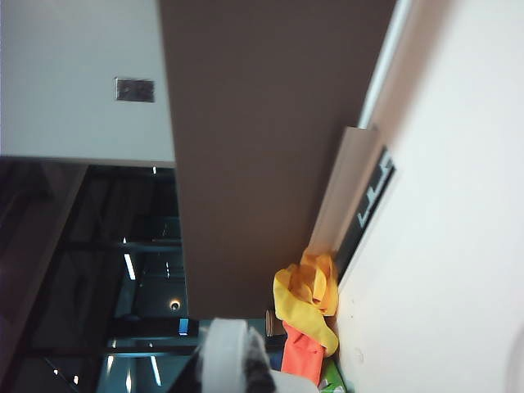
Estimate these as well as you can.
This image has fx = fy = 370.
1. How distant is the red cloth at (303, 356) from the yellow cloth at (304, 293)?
13.3 centimetres
